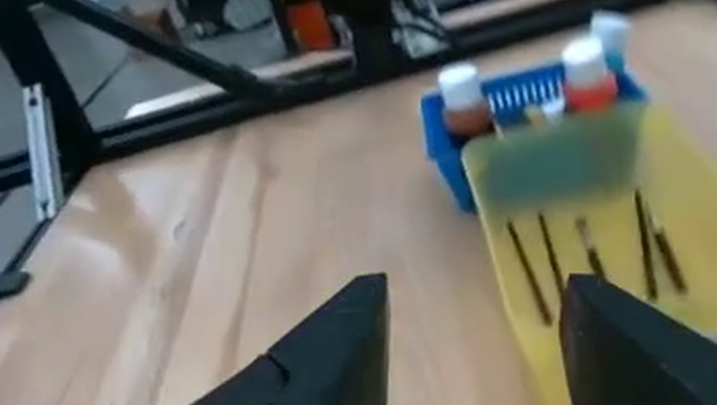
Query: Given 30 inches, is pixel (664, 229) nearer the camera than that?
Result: Yes.
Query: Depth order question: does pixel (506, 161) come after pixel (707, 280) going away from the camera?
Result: Yes.
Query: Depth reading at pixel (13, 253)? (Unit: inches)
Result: 26.0 inches.
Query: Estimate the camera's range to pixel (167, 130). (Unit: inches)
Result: 30.8 inches.
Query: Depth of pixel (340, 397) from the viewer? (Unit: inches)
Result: 2.7 inches.
